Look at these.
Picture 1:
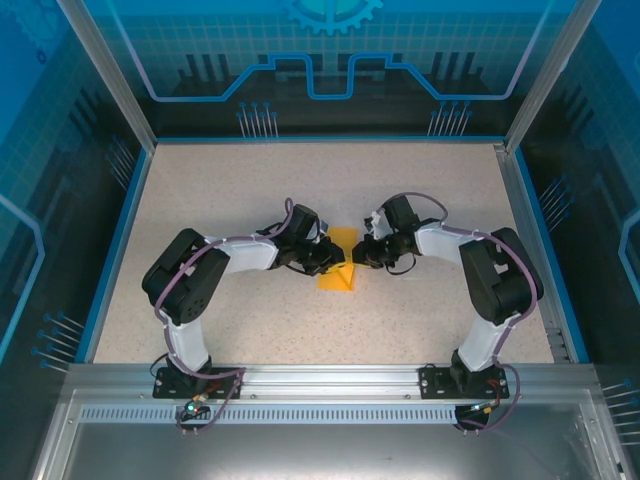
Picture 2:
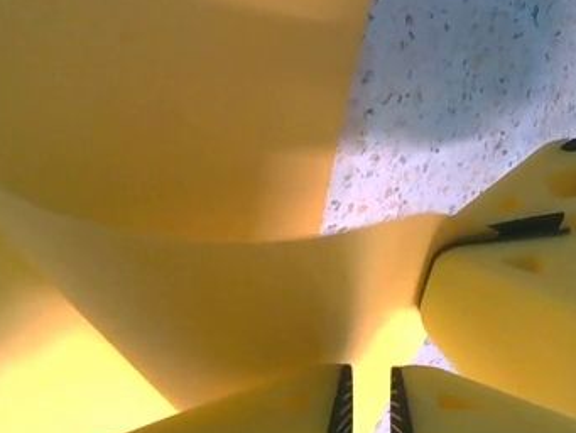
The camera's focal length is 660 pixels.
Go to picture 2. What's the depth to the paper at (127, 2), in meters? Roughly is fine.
The range from the camera to the paper at (127, 2) is 0.09 m.
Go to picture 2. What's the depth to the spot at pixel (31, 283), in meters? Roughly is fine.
The camera sees the spot at pixel (31, 283) at a depth of 0.10 m.
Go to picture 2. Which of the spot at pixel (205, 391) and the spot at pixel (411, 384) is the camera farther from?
Comparing the spot at pixel (205, 391) with the spot at pixel (411, 384), the object at greater depth is the spot at pixel (205, 391).
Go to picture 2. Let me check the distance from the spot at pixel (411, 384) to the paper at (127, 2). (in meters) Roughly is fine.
As the crow flies, the spot at pixel (411, 384) to the paper at (127, 2) is 0.06 m.
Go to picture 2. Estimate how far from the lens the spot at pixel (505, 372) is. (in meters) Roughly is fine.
In camera coordinates, the spot at pixel (505, 372) has a depth of 0.10 m.
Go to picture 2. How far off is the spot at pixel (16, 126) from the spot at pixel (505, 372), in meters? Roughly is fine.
distance from the spot at pixel (505, 372) to the spot at pixel (16, 126) is roughly 0.08 m
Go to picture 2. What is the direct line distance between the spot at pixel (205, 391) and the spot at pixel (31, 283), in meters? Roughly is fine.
The spot at pixel (205, 391) and the spot at pixel (31, 283) sit about 0.04 m from each other.
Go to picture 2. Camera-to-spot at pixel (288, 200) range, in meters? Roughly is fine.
Judging by eye, the spot at pixel (288, 200) is 0.13 m from the camera.
